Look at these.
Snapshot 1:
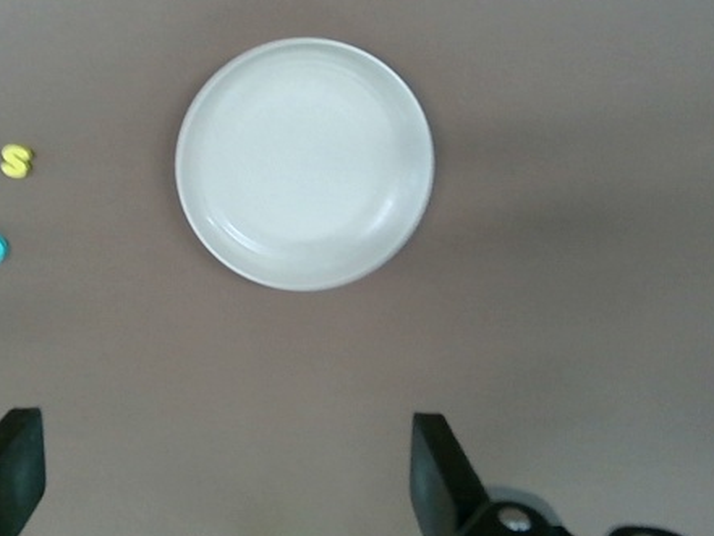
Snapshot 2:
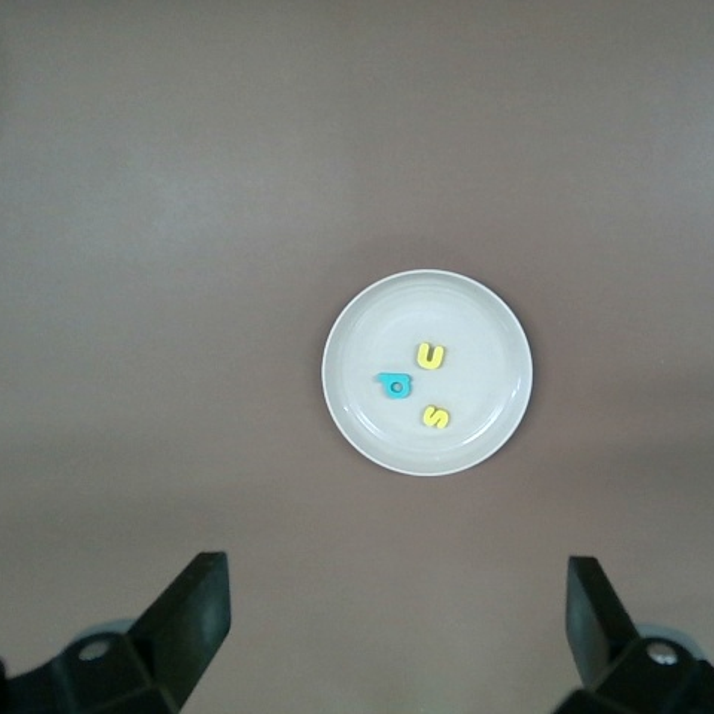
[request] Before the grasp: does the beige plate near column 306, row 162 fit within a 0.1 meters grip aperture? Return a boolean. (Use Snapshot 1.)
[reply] false
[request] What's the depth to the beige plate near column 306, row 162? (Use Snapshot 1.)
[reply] 0.501 meters
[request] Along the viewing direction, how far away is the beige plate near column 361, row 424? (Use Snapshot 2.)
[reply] 0.566 meters
